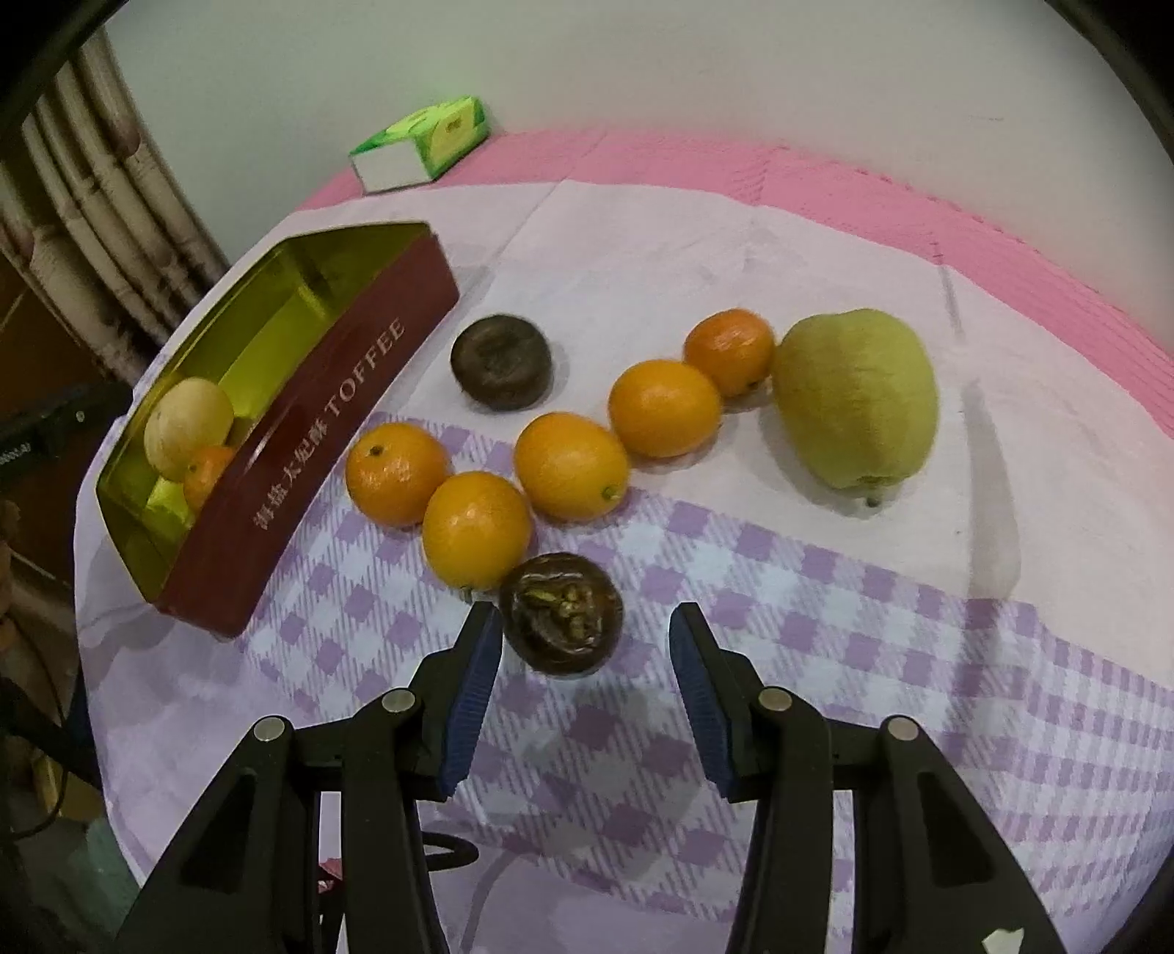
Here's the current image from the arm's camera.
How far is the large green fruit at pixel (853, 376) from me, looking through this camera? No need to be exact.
0.12 m
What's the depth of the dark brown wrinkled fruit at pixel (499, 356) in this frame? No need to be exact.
0.18 m
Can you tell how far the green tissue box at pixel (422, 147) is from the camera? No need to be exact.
0.31 m
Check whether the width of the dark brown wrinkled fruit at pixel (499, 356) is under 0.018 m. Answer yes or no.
no
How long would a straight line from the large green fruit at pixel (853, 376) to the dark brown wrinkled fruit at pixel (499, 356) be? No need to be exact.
0.13 m
